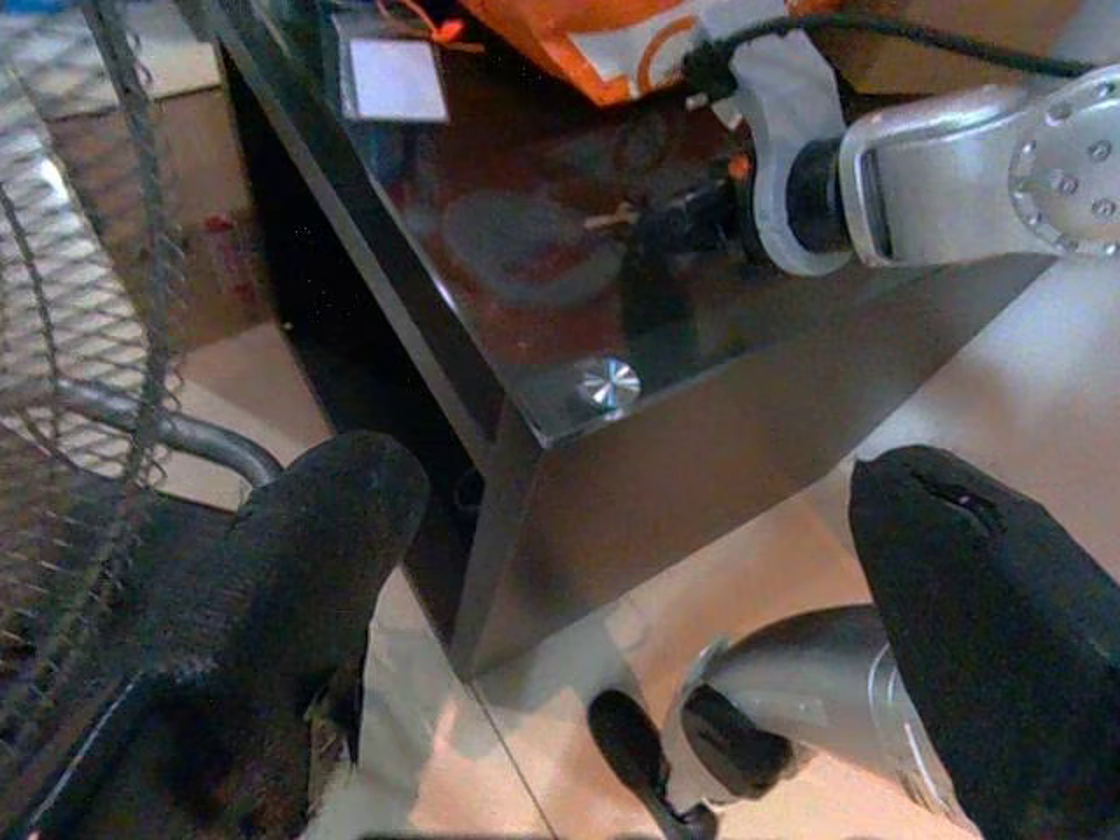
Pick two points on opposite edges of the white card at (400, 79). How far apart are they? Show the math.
True span ≈ 5.1 cm
Endpoints: (353, 78), (440, 81)
Span in pixels = √((440 - 353)² + (81 - 78)²) = 87 px
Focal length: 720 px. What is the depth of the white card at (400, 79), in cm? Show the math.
Depth = focal length · true span / span in pixels = 720 · 5.1 / 87 = 42.2 cm
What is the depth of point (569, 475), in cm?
35.6
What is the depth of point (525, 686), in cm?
76.9
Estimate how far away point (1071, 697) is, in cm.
6.1
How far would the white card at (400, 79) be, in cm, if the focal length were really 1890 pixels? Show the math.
Depth = focal length · true span / span in pixels = 1890 · 5.1 / 87 = 110.8 cm
